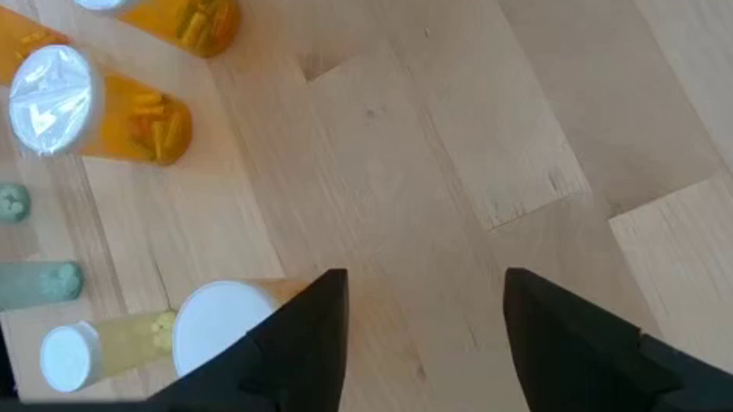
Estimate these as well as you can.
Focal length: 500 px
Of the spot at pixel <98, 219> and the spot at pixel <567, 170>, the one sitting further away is the spot at pixel <98, 219>.
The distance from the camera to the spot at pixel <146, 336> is 0.233 m.
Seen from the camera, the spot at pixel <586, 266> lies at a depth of 0.198 m.
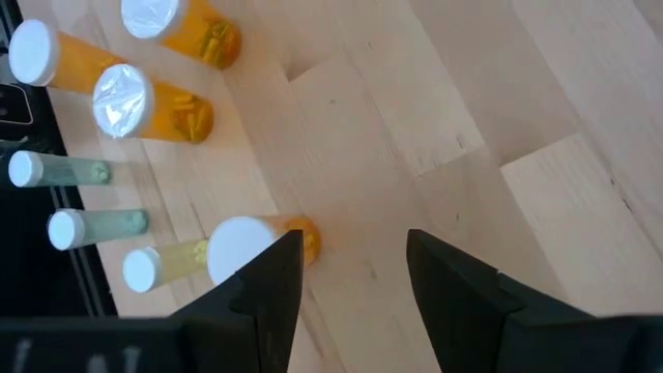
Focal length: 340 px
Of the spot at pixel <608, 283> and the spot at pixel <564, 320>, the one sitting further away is the spot at pixel <608, 283>.
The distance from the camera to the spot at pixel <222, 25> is 0.236 m.
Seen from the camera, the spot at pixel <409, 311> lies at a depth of 0.210 m.
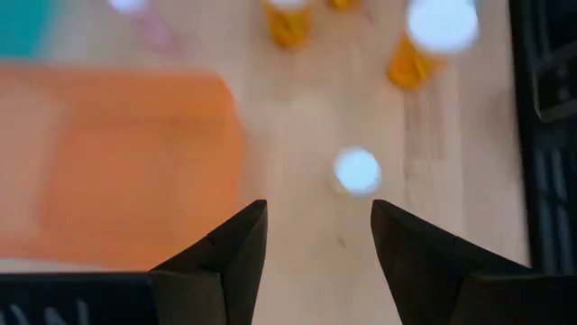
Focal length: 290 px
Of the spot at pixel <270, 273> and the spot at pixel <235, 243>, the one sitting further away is the spot at pixel <270, 273>.
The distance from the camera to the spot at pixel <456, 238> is 0.071 m.
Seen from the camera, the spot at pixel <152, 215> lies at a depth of 0.243 m.
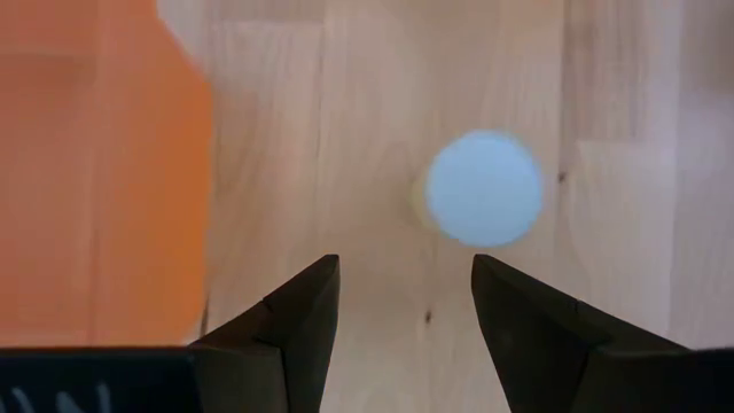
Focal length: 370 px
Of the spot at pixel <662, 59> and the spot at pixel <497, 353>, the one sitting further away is the spot at pixel <662, 59>.
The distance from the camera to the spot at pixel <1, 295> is 0.146 m.
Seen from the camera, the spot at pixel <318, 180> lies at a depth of 0.147 m.
